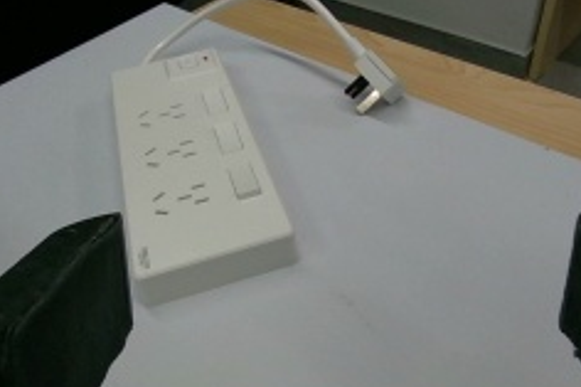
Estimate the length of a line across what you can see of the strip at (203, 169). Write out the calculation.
True size ≈ 8.3 cm
Edge pixels: (124, 191), (259, 155)
Size in pixels = √((259 − 124)² + (191 − 155)²) = 140 px
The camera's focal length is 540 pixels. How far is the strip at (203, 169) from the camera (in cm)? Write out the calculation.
Depth = focal length × true size ÷ size in pixels = 540 × 8.3 ÷ 140 = 32.0 cm
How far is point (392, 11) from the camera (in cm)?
155.5
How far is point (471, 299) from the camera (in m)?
0.27
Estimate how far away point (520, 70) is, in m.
1.44
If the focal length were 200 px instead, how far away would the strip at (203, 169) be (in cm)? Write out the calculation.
Depth = focal length × true size ÷ size in pixels = 200 × 8.3 ÷ 140 = 11.9 cm
